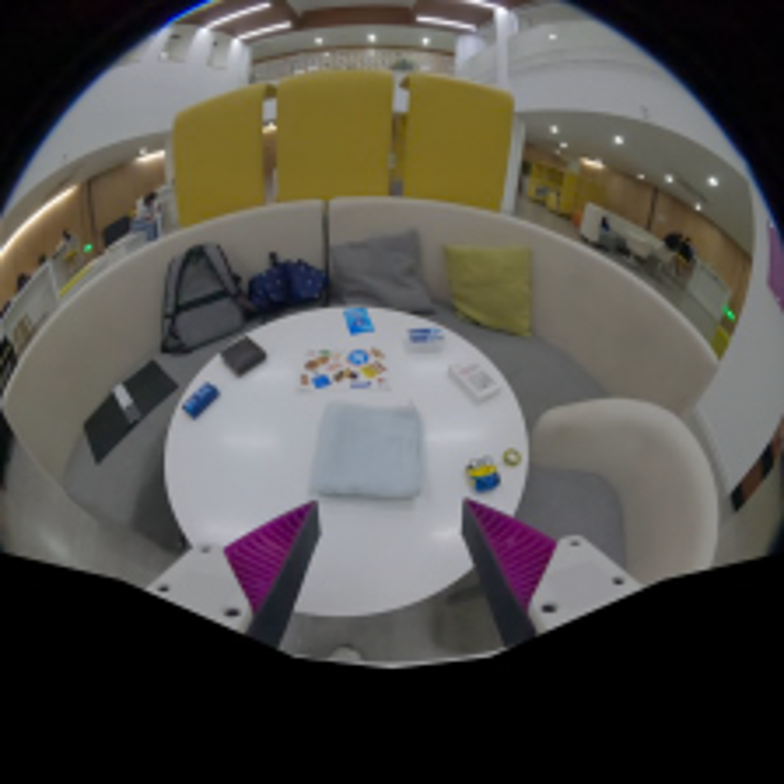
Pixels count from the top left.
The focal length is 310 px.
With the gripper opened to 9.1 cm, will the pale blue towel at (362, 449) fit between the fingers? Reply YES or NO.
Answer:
NO
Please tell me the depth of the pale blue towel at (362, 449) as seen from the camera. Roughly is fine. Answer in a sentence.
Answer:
The distance between the lens and the pale blue towel at (362, 449) is 57 cm.
